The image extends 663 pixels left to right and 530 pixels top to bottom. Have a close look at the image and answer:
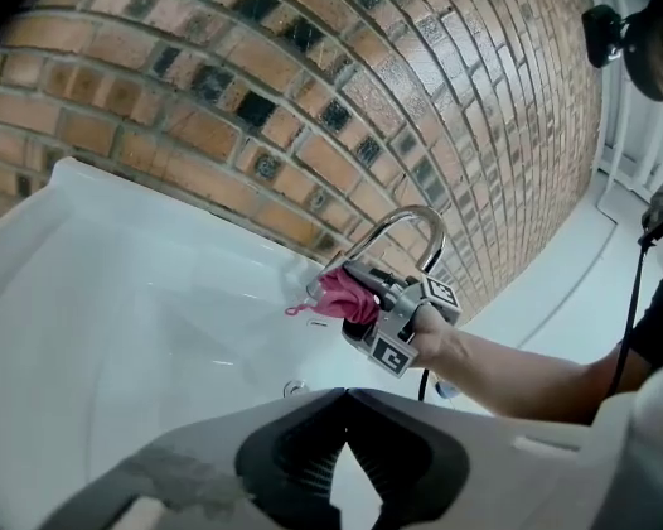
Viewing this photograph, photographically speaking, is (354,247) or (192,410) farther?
(354,247)

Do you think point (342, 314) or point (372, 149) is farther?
point (372, 149)

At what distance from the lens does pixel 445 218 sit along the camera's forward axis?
0.454m

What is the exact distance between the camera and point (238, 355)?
0.256 meters

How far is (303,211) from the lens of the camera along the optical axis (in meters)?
0.342

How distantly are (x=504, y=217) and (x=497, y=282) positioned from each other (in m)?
0.544

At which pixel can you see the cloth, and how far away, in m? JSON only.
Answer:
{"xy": [339, 294], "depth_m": 0.258}

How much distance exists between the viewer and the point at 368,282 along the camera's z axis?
0.281 m

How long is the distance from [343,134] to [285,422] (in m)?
0.351

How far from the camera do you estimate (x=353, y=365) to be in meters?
0.396

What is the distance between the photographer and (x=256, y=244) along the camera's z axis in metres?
0.337

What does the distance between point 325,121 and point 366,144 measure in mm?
79

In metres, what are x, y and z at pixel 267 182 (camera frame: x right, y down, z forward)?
(-0.101, -0.134, 0.291)

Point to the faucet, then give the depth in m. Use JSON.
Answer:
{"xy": [438, 235], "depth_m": 0.223}

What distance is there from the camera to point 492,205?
1.546 feet

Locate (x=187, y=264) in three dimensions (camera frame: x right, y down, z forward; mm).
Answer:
(-218, -6, 251)

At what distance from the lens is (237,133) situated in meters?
0.231

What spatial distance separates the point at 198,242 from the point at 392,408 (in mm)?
334

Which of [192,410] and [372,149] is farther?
[372,149]
